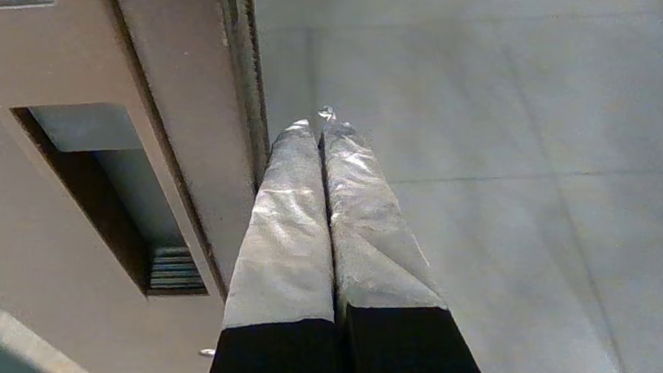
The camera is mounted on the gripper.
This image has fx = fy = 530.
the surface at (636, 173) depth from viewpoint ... 1.35 metres.
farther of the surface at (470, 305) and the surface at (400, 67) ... The surface at (400, 67).
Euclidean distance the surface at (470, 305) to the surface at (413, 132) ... 0.46 metres.
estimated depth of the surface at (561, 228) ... 1.27 metres.
